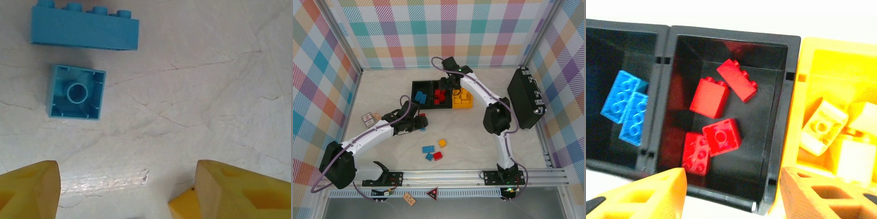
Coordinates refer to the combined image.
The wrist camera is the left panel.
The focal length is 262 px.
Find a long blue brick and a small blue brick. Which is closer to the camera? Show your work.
Long blue brick: pixel (84, 29), depth ~ 14.9 cm
Small blue brick: pixel (76, 91), depth ~ 17.0 cm
Compare the depths: 14.9 < 17.0
Closer: long blue brick
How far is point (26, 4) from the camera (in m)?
0.164
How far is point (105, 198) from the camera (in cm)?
19.7
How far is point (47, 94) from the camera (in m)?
0.173
